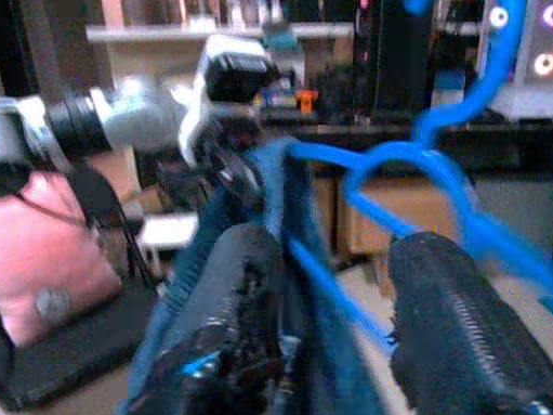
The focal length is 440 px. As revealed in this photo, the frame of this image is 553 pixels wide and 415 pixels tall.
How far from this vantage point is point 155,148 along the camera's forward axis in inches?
15.76

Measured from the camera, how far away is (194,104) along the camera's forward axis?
0.39 metres

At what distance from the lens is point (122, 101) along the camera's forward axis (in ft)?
1.26

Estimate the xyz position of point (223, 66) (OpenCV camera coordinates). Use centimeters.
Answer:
(-4.5, -12.0, 37.1)

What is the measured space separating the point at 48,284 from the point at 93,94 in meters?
0.71

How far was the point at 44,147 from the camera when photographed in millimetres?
370

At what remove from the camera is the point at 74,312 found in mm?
1002

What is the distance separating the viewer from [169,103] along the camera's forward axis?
0.39 meters

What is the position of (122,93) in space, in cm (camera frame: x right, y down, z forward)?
(-13.4, -10.0, 38.7)

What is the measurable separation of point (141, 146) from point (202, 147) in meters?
0.07

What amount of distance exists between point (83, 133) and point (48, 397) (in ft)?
2.32

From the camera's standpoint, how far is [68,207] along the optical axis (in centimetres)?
100.9

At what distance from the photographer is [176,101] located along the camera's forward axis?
0.40 metres

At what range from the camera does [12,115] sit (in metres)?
0.36

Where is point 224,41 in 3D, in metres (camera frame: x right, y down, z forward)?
(-0.046, -0.148, 0.389)
